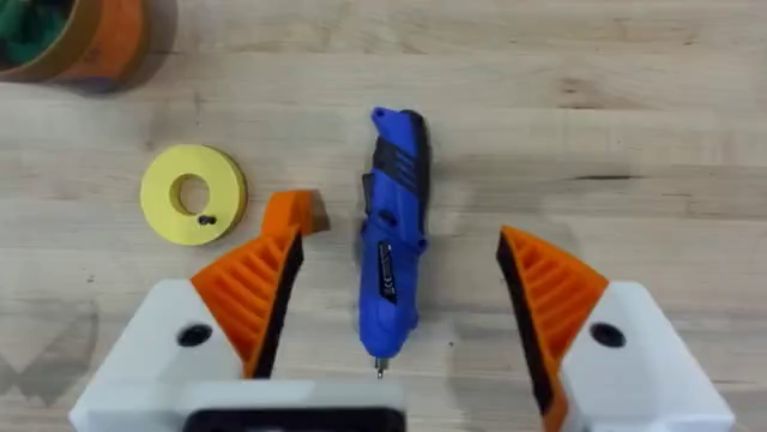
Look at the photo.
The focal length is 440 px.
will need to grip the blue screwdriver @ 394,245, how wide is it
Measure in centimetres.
Approx. 5.3 cm

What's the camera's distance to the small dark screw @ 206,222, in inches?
Approx. 14.5 in

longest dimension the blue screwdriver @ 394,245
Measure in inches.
Approx. 8.4 in

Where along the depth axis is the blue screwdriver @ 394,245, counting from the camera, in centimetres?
Approx. 34.7 cm

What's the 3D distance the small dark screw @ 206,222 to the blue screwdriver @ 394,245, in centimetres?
Approx. 16.0 cm

